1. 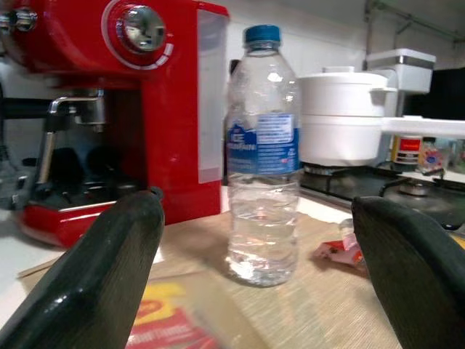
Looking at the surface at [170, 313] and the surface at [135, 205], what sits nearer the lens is the surface at [135, 205].
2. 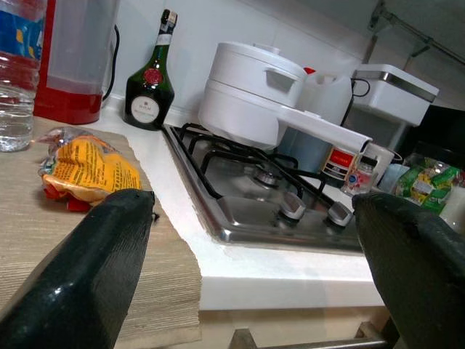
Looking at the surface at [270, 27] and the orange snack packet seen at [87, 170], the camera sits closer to the orange snack packet seen at [87, 170].
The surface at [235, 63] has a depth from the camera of 0.55 meters.
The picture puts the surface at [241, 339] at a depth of 0.27 meters.
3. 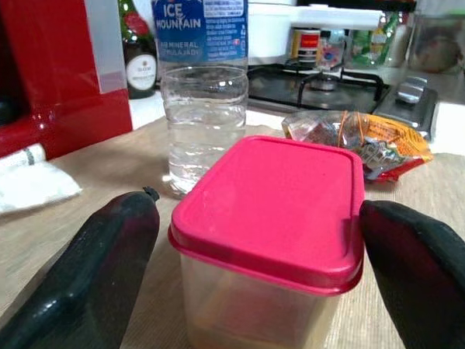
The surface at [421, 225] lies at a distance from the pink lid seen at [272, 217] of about 0.05 meters.
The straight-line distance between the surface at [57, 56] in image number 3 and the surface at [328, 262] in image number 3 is 0.30 meters.
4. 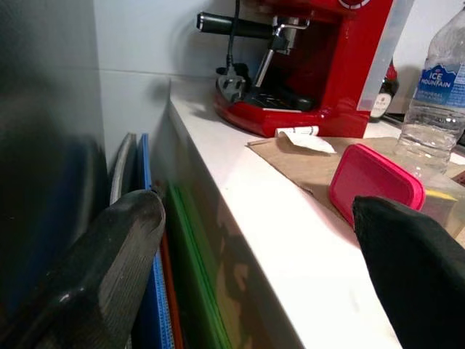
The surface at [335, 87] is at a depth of 0.47 meters.
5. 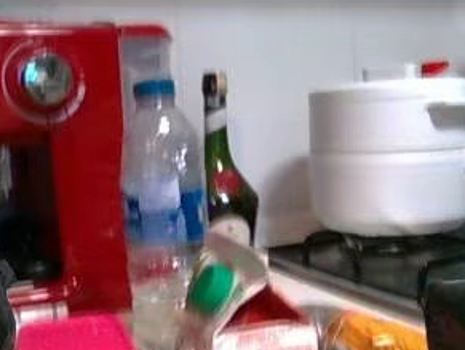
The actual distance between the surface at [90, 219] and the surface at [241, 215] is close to 0.25 meters.
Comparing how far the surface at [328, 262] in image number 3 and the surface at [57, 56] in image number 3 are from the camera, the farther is the surface at [57, 56] in image number 3.
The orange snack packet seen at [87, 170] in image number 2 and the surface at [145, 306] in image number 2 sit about 0.12 meters from each other.
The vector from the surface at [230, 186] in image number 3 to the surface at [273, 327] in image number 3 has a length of 0.05 meters.
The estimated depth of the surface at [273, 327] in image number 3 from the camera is 0.11 meters.
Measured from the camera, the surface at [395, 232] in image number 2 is 0.08 meters away.
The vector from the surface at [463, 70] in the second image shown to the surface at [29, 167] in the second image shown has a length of 1.32 meters.
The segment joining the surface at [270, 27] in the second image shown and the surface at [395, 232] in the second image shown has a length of 0.81 meters.
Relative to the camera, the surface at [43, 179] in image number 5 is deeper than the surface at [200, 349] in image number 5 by 0.27 meters.
